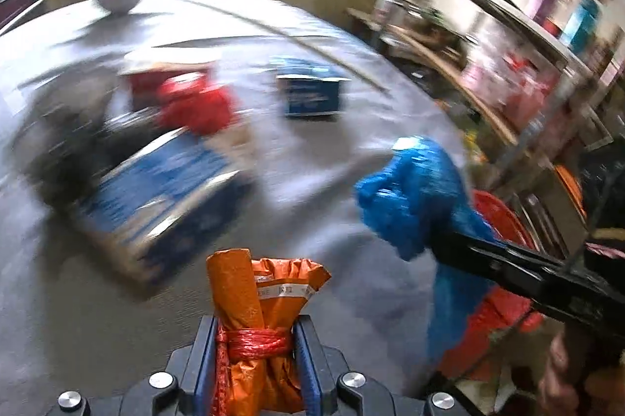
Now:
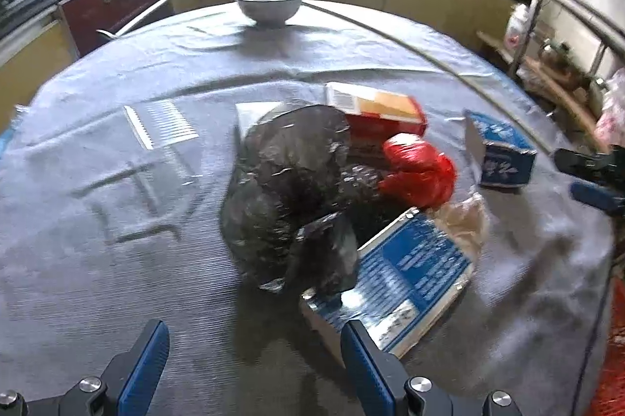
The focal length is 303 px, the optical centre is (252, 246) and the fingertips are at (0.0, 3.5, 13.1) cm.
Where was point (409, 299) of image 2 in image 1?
[158, 196]
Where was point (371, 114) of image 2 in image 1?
[159, 68]
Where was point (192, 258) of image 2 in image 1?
[16, 207]
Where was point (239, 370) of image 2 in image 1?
[45, 285]
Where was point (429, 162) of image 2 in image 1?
[191, 90]
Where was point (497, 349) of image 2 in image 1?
[302, 247]
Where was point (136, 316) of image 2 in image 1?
out of view
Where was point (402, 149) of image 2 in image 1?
[173, 87]
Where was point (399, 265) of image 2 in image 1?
[152, 171]
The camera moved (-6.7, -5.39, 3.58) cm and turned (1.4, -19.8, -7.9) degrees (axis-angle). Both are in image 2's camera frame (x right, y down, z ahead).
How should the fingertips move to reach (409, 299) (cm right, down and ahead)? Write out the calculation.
In image 1: (158, 196)
Lens distortion: too large to triangulate
Estimated depth ≈ 13.6 cm
Right of the camera ≈ 7.9 cm
Down from the camera ≈ 2.7 cm
Offset = (right, down, depth) − fingertips = (7.9, 2.7, 13.6) − (0.0, 3.5, 13.1) = (7.9, -0.8, 0.5) cm
Would closing now pinch that exact spot? no
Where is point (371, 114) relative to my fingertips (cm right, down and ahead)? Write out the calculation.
In image 1: (159, 68)
Lens distortion: too large to triangulate
Estimated depth ≈ 19.5 cm
Right of the camera ≈ 8.7 cm
Down from the camera ≈ -9.7 cm
Offset = (right, down, depth) − fingertips = (8.7, -9.7, 19.5) − (0.0, 3.5, 13.1) = (8.7, -13.2, 6.4) cm
Would closing now pinch that exact spot? no
